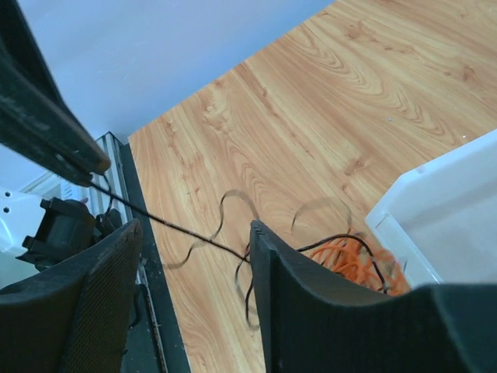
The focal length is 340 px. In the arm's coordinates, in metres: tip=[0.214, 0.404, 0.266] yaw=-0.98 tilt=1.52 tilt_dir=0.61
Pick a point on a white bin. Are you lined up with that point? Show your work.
White bin: pixel (453, 219)
Spot straight below the gripper: (306, 342)
Error right in the picture ≈ 0.166 m
Error up in the picture ≈ 0.098 m
Picture right, in the arm's axes = (cos(yaw), sin(yaw)) = (cos(-0.98), sin(-0.98)) = (0.557, -0.830)
Picture up, in the arm's axes = (-sin(yaw), cos(yaw)) = (0.830, 0.557)
Move = error right * picture right + error up * picture up = 0.166 * (0.557, -0.830) + 0.098 * (0.830, 0.557) = (0.174, -0.083) m
Target = tip + move = (0.214, 0.404) + (0.174, -0.083) = (0.388, 0.321) m
Length of the move = sqrt(0.174^2 + (-0.083)^2) = 0.193 m
Lined up (within 0.02 m)? 0.193 >= 0.02, so no
